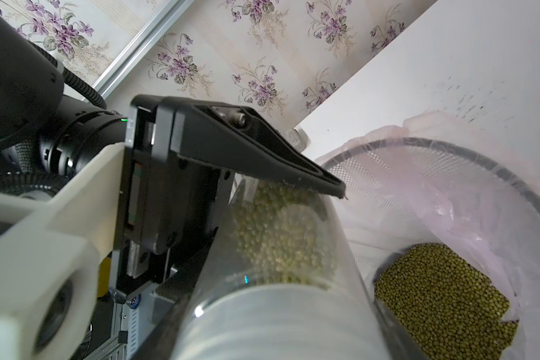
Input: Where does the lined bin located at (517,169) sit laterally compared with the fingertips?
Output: Right: 6.3 inches.
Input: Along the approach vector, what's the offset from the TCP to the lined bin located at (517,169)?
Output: 4.0 inches.
